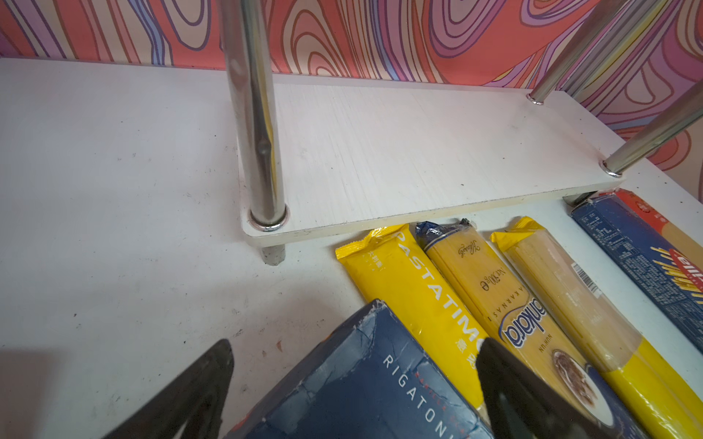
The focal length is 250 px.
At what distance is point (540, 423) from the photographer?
6.0cm

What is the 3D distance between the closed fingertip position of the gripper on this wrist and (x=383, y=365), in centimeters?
6.9

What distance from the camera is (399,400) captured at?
14.3 cm

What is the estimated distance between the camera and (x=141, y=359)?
0.598 ft

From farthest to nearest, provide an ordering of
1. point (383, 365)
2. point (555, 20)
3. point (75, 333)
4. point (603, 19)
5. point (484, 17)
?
point (555, 20)
point (484, 17)
point (603, 19)
point (75, 333)
point (383, 365)

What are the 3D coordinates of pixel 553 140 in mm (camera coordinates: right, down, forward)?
(292, -102, 359)

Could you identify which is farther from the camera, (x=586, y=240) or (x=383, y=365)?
(x=586, y=240)

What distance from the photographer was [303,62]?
46.6cm

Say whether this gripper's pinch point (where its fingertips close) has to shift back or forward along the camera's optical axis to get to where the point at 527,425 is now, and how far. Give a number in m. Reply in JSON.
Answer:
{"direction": "back", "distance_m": 0.030}

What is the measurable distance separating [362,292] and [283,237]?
0.092 m

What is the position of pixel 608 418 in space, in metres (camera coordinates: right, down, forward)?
(0.210, 0.157, 0.202)

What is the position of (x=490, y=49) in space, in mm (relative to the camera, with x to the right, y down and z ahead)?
(311, -351, 559)

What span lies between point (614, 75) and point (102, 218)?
1040 mm

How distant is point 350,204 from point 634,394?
300 mm

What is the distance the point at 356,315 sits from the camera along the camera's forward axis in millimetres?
164

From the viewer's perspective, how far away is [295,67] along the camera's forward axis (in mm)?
467

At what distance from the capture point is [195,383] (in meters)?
0.076

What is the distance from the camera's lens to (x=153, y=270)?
218 millimetres

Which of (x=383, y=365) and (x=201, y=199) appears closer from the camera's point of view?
(x=383, y=365)

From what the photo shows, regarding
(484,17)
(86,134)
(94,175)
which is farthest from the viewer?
(484,17)

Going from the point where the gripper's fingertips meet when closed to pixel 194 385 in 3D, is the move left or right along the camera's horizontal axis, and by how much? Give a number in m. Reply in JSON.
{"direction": "left", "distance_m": 0.049}

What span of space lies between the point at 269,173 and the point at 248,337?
0.442 feet

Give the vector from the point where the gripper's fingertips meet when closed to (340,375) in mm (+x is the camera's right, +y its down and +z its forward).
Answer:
(-7, 35, 47)

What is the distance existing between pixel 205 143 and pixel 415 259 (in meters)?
0.288

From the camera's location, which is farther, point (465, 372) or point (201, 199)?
point (201, 199)

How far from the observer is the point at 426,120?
1.052 ft

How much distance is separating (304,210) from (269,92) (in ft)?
0.335
